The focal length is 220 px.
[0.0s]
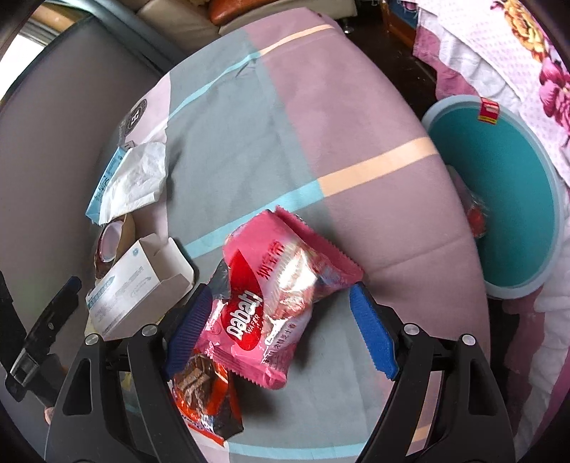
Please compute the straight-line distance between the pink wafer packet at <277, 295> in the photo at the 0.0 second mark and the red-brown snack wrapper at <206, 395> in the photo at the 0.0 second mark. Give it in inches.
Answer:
4.0 in
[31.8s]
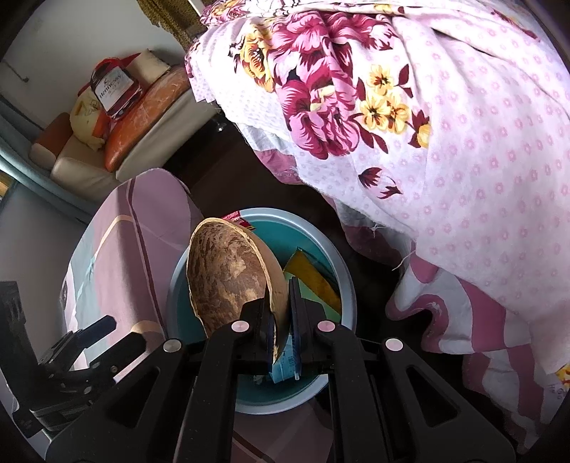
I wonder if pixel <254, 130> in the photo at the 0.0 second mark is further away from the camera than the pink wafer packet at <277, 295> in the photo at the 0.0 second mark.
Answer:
yes
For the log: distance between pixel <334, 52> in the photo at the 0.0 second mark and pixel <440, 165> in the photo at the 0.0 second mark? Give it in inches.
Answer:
6.2 in
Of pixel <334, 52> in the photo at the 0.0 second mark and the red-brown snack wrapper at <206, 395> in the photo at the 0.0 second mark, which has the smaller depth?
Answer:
the red-brown snack wrapper at <206, 395> in the photo at the 0.0 second mark
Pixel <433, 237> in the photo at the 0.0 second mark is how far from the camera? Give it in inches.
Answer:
4.5 in
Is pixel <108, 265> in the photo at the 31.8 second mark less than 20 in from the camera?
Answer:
yes
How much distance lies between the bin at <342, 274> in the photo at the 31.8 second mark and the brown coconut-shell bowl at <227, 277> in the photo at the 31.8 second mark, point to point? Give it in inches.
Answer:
3.9 in
